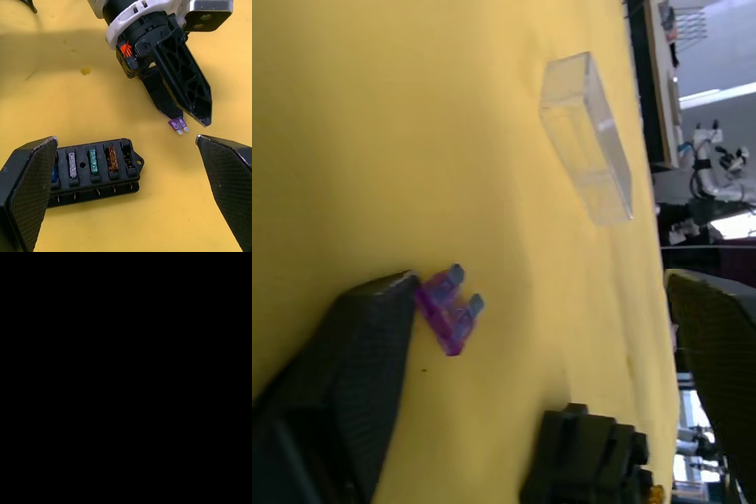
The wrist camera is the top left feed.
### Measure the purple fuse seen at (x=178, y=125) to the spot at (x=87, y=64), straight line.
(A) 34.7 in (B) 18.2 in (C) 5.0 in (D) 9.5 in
C

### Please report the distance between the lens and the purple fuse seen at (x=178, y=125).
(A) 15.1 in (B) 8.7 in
B

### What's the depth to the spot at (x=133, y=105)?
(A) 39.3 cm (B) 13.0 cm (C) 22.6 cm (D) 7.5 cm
C

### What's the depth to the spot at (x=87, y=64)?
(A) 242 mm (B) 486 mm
A

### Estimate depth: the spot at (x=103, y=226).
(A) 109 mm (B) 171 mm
B

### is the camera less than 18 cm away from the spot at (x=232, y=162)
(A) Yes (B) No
A

